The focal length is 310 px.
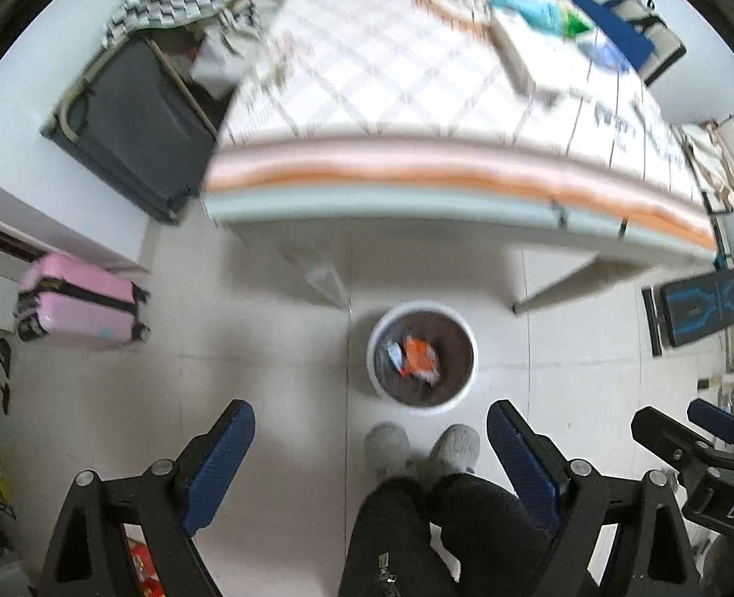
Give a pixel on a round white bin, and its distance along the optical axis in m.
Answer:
(457, 395), 0.633 m

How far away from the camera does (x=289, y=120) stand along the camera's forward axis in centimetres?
25.6

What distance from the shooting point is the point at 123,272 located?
962 mm

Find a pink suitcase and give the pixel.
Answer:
(81,303)

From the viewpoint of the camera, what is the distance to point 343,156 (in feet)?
0.800

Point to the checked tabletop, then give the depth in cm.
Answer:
[392,88], 26.4 cm

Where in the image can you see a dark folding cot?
[129,118]

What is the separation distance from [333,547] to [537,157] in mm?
1109

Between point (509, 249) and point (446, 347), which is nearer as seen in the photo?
point (446, 347)

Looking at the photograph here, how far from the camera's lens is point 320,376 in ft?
2.948

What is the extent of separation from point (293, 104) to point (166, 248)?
1.035 meters

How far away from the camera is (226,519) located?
78.2 cm

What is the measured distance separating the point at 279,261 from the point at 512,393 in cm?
86.4

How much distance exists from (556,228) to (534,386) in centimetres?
79.9

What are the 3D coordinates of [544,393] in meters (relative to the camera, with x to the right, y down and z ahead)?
(0.584, 0.306, 0.869)

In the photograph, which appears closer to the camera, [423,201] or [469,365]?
[423,201]

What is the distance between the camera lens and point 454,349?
0.742 meters

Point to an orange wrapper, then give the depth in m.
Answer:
(420, 356), 0.802 m

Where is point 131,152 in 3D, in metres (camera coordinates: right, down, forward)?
(-0.736, -0.472, 0.685)

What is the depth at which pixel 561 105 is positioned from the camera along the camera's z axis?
26.1 cm

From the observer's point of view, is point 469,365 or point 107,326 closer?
point 469,365

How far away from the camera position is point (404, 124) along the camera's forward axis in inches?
9.87
